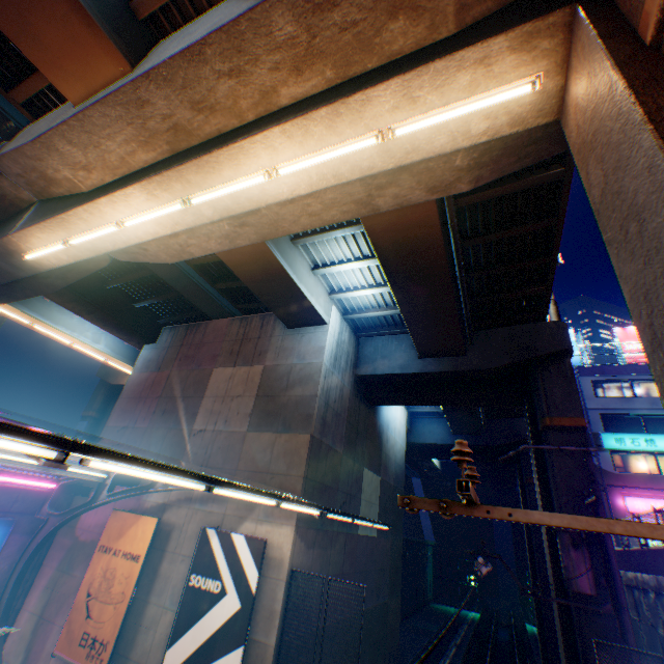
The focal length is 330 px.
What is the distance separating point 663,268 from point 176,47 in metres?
8.41

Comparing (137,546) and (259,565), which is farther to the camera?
(137,546)

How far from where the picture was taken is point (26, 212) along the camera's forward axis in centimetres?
1090

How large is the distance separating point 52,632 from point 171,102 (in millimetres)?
18524

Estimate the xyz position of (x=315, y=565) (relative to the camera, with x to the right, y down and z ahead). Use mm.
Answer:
(-580, 8440, 11977)

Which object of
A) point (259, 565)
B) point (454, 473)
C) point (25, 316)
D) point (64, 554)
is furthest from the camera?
point (454, 473)

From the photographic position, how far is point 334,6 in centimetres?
511

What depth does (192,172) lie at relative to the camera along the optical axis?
732 cm

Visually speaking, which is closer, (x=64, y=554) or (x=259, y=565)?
(x=259, y=565)

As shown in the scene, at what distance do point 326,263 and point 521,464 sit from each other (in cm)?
2221

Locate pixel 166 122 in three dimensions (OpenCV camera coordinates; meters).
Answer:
(-3.53, -4.45, 7.07)

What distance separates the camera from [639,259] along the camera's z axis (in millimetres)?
3211

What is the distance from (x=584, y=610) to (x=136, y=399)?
798 inches

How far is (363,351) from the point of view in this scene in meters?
17.8

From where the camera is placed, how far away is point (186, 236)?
10.0 meters

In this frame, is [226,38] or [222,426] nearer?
[226,38]

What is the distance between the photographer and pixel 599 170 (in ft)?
13.1

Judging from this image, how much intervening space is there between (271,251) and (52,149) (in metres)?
5.97

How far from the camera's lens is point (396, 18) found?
5121mm

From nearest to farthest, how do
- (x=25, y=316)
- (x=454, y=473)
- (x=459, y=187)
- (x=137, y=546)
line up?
(x=459, y=187), (x=137, y=546), (x=25, y=316), (x=454, y=473)

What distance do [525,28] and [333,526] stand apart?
601 inches

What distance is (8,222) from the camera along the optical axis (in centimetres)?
1116

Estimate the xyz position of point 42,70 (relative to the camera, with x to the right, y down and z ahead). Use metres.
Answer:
(-6.38, -5.77, 7.31)
